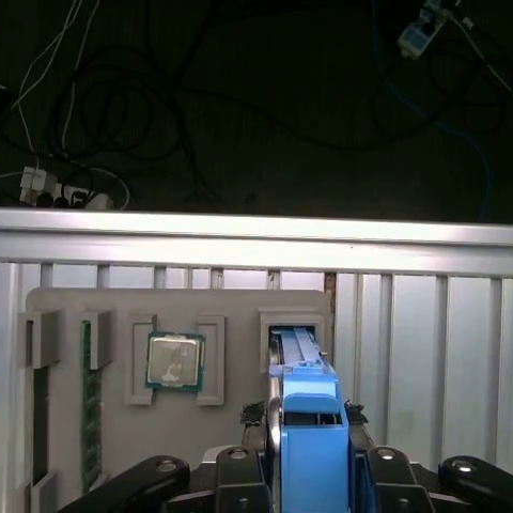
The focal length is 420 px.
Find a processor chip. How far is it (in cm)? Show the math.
Pixel: (174, 353)
Edges: (148, 359), (201, 363)
Size in the image = √((201 − 148)² + (363 − 359)²) = 53 px
True size ≈ 3.5 cm
Depth = focal length × true size ÷ size in the image = 420 × 3.5 ÷ 53 = 27.7 cm
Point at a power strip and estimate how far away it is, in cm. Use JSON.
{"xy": [36, 181], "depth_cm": 104.6}
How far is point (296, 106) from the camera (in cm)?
110.6
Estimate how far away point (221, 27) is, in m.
1.10
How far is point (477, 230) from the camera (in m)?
0.30
